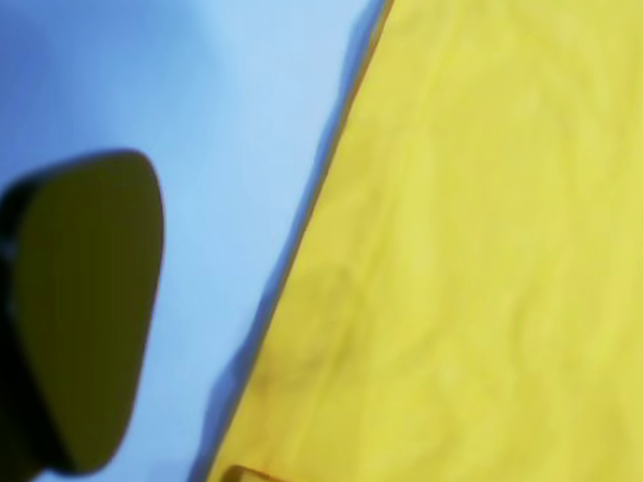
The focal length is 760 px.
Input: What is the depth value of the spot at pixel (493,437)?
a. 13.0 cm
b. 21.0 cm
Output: b
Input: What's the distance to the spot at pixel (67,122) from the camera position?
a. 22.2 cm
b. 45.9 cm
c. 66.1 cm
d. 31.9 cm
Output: a
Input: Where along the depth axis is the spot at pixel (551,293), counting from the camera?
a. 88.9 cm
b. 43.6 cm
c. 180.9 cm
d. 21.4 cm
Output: d
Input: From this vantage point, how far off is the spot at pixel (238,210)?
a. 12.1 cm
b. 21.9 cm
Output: b
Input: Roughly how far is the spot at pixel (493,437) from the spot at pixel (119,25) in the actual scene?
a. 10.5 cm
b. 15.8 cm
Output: b
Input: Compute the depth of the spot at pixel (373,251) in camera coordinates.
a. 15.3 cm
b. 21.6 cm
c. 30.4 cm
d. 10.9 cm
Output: b
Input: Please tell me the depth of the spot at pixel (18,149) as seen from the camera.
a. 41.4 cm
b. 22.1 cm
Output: b
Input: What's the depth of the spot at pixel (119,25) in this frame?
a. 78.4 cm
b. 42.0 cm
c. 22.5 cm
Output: c
